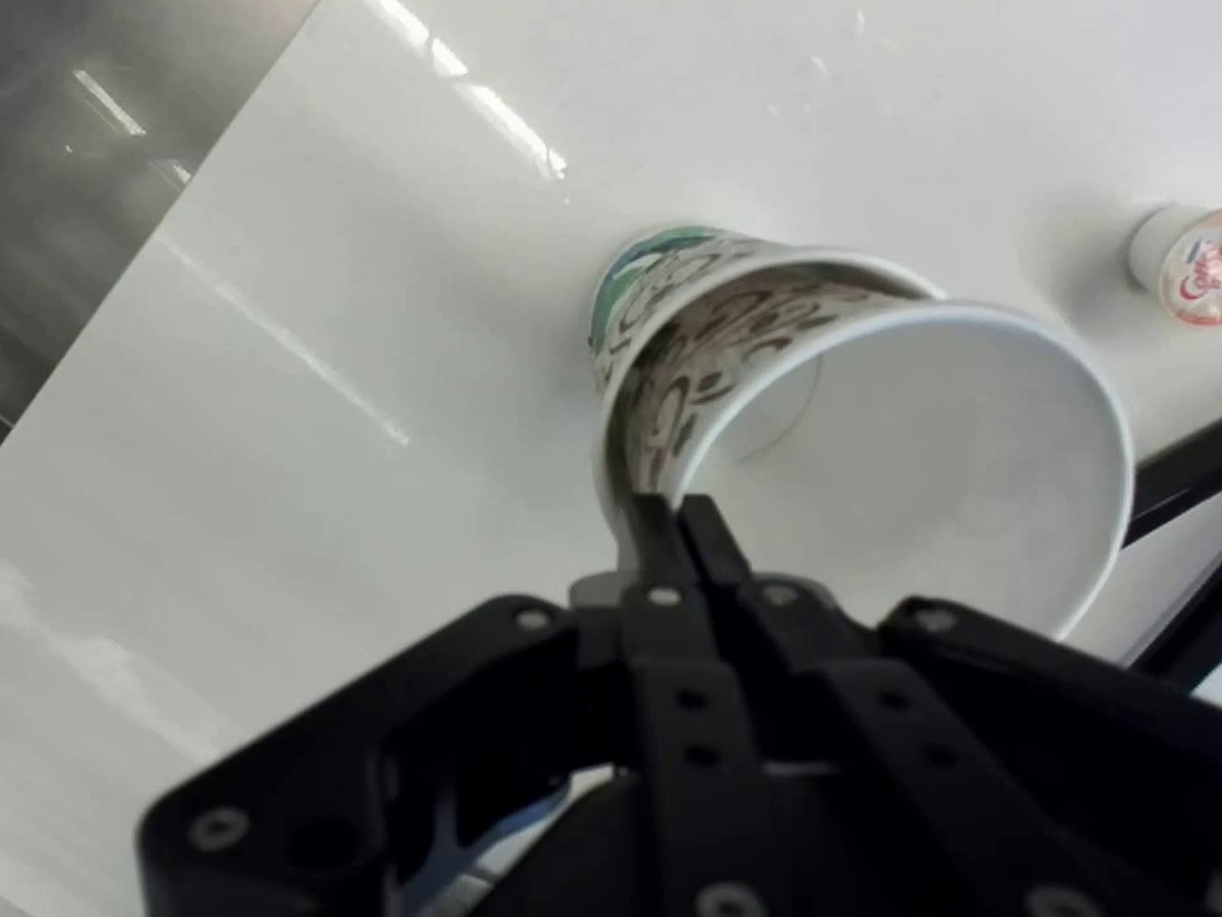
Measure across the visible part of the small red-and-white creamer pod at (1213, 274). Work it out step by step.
True size ~ 3.4 cm
Edge pixels: (1213, 210), (1213, 326)
Size in the image = 326 - 210 = 116 px
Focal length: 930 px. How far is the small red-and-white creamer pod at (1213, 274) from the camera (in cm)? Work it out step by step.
Depth = focal length * true size / size in the image = 930 * 3.4 / 116 = 27.3 cm
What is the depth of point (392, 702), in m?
0.103
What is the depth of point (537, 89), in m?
0.290
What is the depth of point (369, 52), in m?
0.290
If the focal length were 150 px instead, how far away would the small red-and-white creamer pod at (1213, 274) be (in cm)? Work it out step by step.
Depth = focal length * true size / size in the image = 150 * 3.4 / 116 = 4.4 cm
